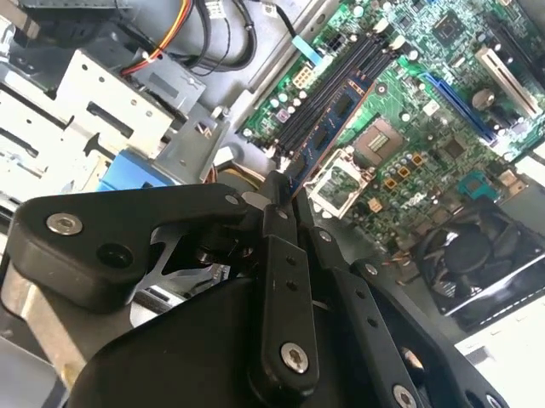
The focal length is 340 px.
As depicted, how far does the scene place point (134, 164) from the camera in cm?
20.3

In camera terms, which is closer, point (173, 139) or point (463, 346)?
point (173, 139)

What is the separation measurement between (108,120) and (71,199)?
0.466 ft

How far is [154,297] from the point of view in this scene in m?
0.266

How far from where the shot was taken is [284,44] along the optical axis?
31.9 centimetres

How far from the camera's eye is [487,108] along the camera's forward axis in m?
0.325

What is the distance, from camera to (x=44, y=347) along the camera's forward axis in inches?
2.53

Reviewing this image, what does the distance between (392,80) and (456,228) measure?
0.510 ft

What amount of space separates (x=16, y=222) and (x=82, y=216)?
0.012 metres

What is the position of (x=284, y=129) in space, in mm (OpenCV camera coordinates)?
(13, -75, 340)

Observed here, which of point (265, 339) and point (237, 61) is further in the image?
point (237, 61)

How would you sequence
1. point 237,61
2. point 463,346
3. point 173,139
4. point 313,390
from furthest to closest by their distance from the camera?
point 237,61 > point 463,346 > point 173,139 > point 313,390

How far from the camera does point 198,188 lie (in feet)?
0.350

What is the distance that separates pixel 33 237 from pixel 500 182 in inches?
15.66

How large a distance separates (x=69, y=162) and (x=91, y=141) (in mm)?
26

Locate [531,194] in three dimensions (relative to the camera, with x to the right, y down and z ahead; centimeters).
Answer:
(24.8, -0.9, 31.7)

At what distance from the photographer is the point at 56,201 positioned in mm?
73

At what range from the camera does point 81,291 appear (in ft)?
0.211

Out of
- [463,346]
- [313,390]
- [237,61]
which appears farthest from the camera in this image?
[237,61]

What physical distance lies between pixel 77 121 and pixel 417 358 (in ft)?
0.691

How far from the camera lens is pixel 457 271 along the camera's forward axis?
0.296 meters

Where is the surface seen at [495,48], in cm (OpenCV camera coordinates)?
(19.7, -13.7, 29.4)

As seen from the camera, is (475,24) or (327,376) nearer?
(327,376)
